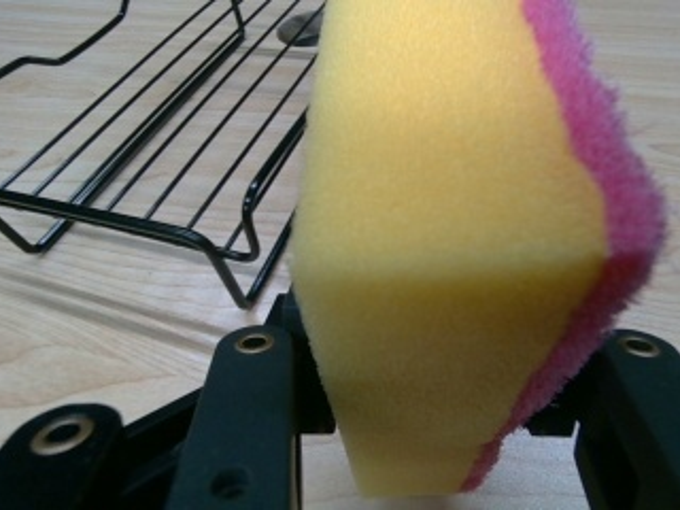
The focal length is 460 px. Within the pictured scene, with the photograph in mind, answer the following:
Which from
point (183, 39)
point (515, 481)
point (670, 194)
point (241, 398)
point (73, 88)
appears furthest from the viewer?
point (183, 39)

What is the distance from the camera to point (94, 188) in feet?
0.782

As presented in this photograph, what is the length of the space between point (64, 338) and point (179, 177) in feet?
0.298

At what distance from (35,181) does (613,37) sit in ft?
1.102

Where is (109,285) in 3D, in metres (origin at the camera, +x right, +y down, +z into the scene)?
(-0.095, 0.013, 0.199)

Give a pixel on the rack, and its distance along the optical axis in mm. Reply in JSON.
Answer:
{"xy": [132, 149], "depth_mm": 257}

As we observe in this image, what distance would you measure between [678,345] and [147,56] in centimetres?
33.8

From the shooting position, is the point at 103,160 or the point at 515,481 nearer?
the point at 515,481

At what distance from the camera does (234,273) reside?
7.60 inches

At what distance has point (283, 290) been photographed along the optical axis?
7.24 inches

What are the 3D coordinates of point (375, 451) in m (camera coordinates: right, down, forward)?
(0.006, 0.033, 0.076)

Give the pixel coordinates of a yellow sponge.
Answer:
[453, 243]

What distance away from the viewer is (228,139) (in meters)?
0.252

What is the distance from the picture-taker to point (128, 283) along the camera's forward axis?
198 millimetres

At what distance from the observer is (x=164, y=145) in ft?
0.835

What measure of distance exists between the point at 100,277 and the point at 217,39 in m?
0.197

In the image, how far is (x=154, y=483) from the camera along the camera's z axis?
0.214 ft

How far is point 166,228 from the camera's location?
149 millimetres

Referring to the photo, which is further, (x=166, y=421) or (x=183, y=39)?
(x=183, y=39)
